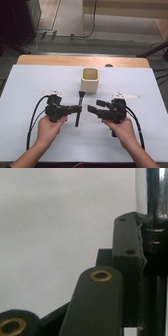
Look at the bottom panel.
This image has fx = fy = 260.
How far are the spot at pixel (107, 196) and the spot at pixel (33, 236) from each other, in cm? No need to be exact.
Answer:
9 centimeters or so.
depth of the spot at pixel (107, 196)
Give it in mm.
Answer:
It's roughly 252 millimeters from the lens.
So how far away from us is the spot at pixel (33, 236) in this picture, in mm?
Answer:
Depth: 191 millimeters.
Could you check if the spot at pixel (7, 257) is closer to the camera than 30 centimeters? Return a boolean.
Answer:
True
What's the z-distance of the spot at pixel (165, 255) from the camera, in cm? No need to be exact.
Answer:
Looks like 9 centimeters.
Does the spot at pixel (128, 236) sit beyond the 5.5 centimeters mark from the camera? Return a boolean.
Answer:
True
